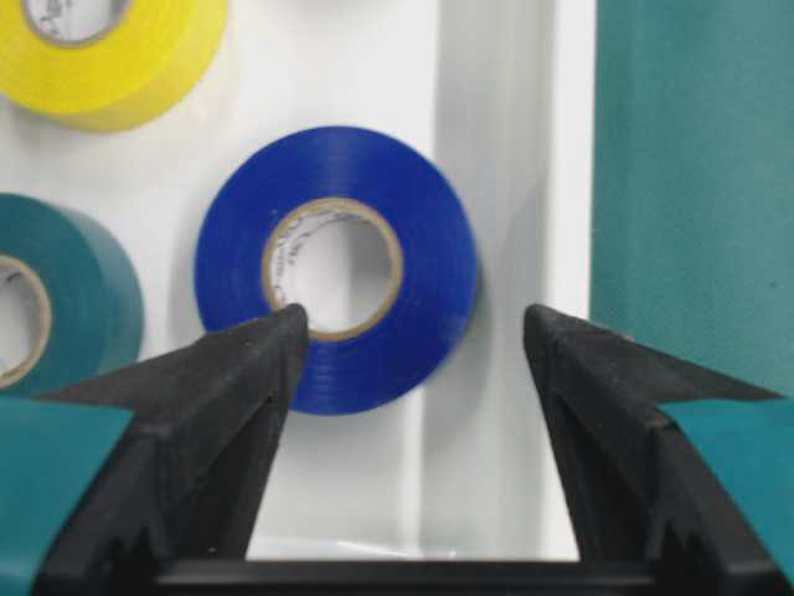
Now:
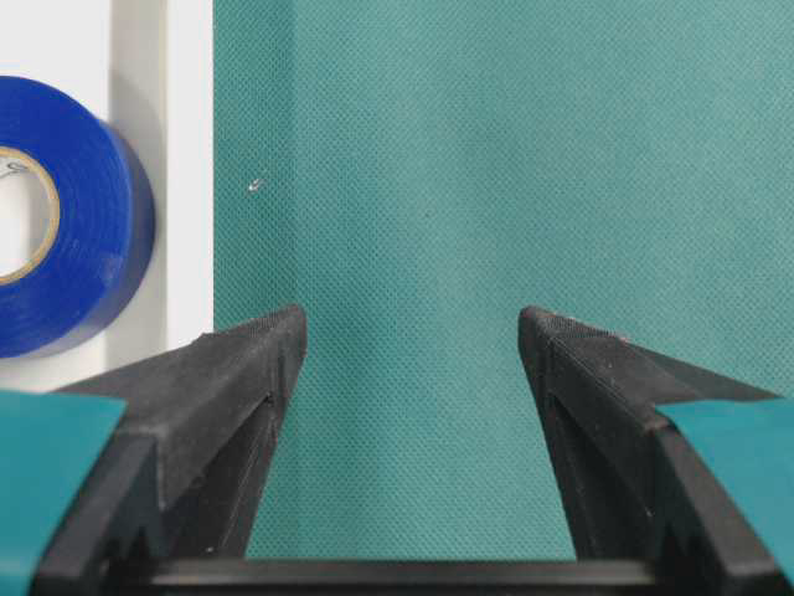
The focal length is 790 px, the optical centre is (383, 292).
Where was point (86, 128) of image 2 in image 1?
[430, 184]
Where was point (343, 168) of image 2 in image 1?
[680, 230]
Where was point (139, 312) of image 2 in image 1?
[459, 369]
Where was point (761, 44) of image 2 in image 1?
out of view
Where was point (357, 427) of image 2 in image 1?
hidden
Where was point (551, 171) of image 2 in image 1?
out of view
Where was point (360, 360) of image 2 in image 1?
hidden
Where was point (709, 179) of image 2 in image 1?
out of view
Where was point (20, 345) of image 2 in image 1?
[358, 403]
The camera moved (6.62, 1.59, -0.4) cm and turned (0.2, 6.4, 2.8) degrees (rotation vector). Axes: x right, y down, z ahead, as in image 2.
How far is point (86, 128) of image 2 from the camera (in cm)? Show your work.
In image 1: (430, 184)
Lens distortion: small
With the camera's turn undone = (430, 184) rotated by (-0.2, -6.4, -2.8) degrees = (336, 187)
Shift in x = 336 - 86 = 250 px
Pixels from centre = 336 - 383 = -47 px
Depth = (focal length * move right - pixels from centre * move ahead) / shift = (790 * 6.62 - (-47) * (-0.4)) / 250 = (5229.8 - 18.8) / 250 = 5211 / 250 = 20.8 cm
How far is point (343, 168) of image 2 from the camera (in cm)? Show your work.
In image 1: (680, 230)
Lens distortion: small
With the camera's turn undone = (680, 230) rotated by (-0.2, -6.4, -2.8) degrees = (580, 223)
Shift in x = 580 - 343 = 237 px
Pixels from centre = 580 - 383 = 197 px
Depth = (focal length * move right - pixels from centre * move ahead) / shift = (790 * 6.62 - 197 * (-0.4)) / 237 = (5229.8 - (-78.8)) / 237 = 5308.6 / 237 = 22.4 cm
